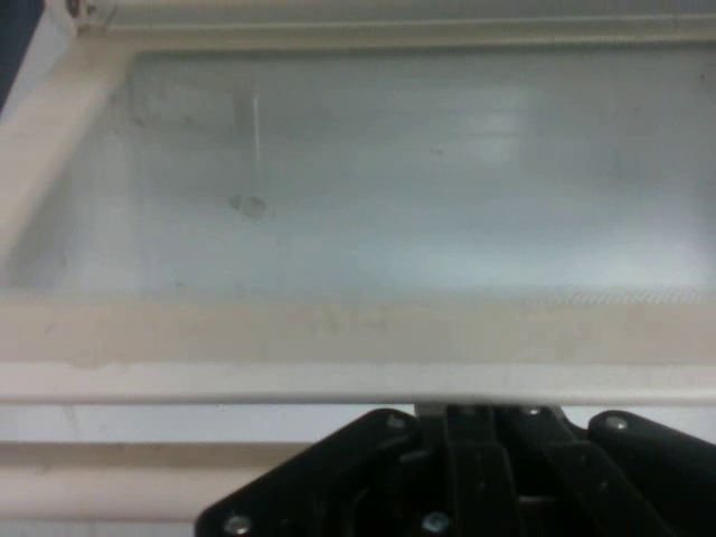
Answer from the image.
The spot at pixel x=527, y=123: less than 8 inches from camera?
No.
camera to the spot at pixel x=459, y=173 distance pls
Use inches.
~13.4 inches.
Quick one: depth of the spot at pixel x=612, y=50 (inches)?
~14.1 inches.
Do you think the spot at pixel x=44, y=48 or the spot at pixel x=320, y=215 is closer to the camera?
The spot at pixel x=320, y=215.
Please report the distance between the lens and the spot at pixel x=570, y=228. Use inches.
~12.9 inches.
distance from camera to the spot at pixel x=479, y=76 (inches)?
~14.1 inches.
